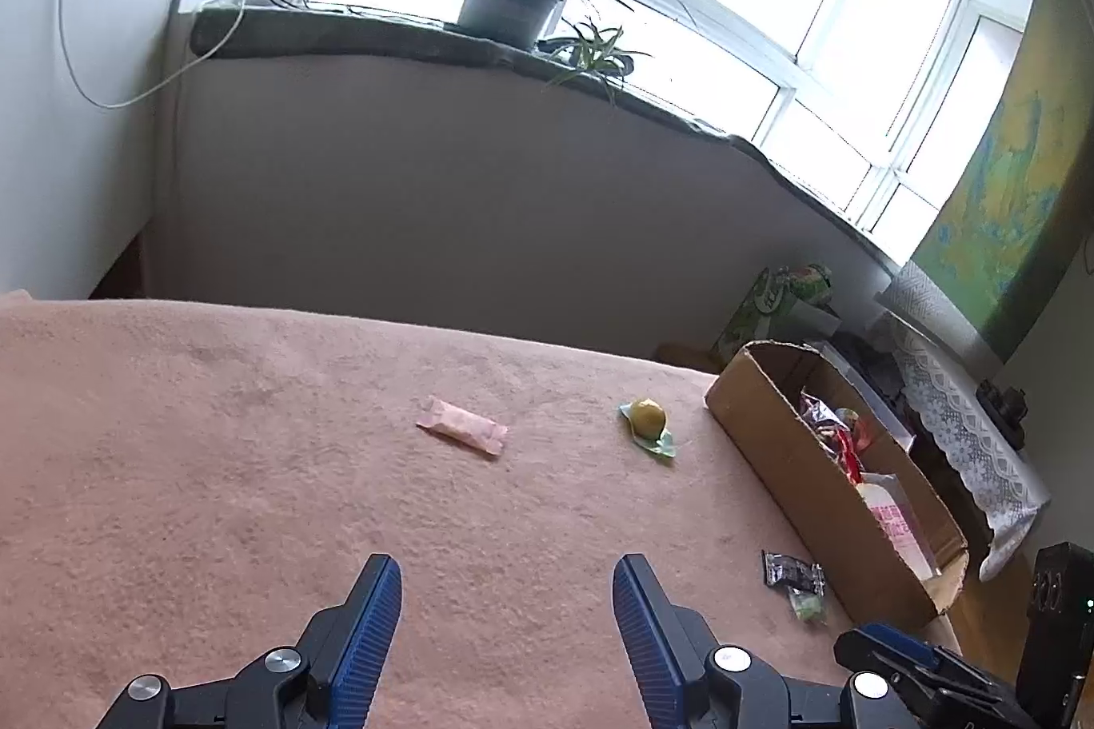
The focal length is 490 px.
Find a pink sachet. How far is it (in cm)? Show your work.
Location: (447, 420)
Opposite edges: (427, 412), (502, 442)
Apparent size = sqrt((502 - 427)^2 + (442 - 412)^2) = 81 px
True size: about 4.6 cm
Depth = focal length * true size / apparent size = 490 * 4.6 / 81 = 27.8 cm
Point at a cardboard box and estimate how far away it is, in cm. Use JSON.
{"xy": [754, 399], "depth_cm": 33.9}
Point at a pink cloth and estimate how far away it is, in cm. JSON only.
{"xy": [114, 492], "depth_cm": 17.4}
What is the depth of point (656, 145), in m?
0.65
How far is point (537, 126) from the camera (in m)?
0.60
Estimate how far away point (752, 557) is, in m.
0.29
